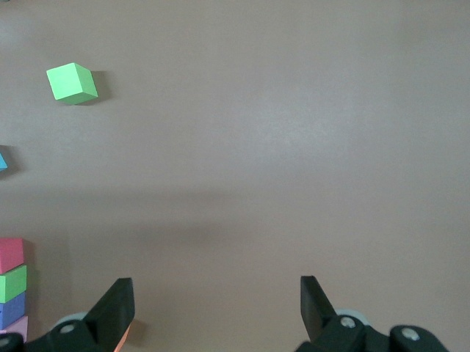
Suppose the left side of the image were blacked out. Would the green block at pixel (72, 84) be hidden?
yes
Ignoring the half of the frame that the pink block at pixel (12, 257) is missing from, which half remains to look at, right or left?
left
Would taping a card over the left half of the image leave the pink block at pixel (12, 257) mostly uncovered?
no
